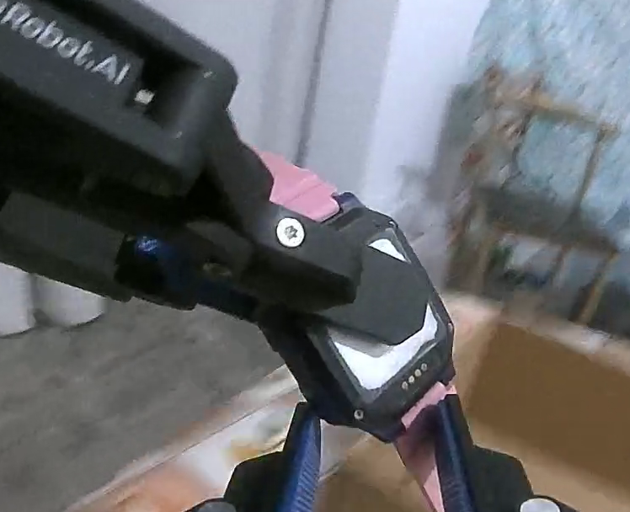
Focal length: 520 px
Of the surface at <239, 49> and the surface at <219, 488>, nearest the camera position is the surface at <219, 488>.
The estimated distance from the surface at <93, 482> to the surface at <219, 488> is 66 centimetres.
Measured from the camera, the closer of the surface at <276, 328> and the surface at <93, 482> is the surface at <276, 328>.
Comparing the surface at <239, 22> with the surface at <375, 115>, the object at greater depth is the surface at <375, 115>.
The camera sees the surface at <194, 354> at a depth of 122 centimetres.
